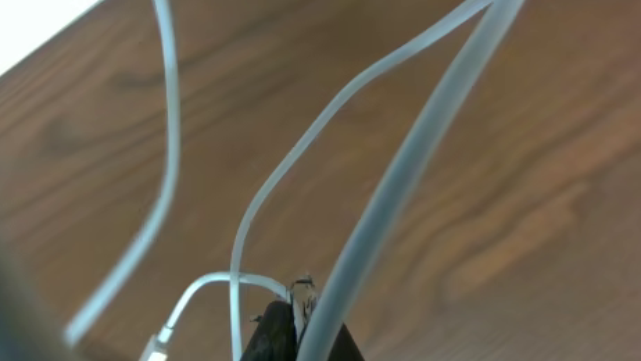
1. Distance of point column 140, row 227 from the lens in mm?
334 mm
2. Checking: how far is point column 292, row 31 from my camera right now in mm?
345 mm
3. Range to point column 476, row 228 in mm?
312 mm
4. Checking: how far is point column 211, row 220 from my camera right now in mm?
330 mm
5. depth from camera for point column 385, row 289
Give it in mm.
312 mm
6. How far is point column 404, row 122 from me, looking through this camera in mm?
327 mm
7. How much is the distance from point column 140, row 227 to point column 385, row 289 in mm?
186 mm
